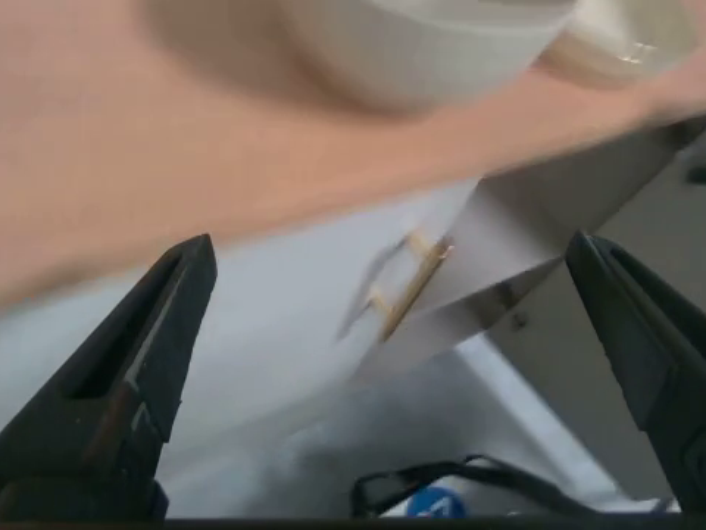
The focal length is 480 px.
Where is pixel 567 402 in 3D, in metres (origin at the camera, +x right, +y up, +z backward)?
(0.404, -0.260, -0.888)

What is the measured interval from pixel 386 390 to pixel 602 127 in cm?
80.7

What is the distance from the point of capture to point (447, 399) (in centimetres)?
103.3

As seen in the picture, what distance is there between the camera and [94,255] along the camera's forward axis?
0.523ft

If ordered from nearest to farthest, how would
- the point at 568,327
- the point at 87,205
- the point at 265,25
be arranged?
the point at 87,205 → the point at 265,25 → the point at 568,327

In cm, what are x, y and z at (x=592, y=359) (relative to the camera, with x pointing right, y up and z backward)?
(40.7, -16.2, -80.1)

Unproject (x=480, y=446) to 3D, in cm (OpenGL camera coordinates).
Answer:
(26.9, -38.5, -99.8)

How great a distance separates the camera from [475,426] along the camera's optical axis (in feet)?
3.348

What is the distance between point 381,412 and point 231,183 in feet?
2.833

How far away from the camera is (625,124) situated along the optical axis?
0.970 feet

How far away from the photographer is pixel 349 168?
0.212 metres

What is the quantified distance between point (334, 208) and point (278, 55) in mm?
108

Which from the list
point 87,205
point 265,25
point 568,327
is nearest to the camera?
point 87,205

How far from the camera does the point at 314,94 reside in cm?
23.9

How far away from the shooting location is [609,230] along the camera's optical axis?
696 mm

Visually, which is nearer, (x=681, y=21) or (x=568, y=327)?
(x=681, y=21)

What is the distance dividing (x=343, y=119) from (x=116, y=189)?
108 millimetres

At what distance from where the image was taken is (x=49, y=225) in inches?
6.40

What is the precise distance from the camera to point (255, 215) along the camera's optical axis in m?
0.184

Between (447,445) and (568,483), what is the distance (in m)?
0.285

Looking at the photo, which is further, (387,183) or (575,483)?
(575,483)

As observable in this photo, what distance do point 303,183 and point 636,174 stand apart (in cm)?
61.0

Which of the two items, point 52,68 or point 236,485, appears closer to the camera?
point 52,68
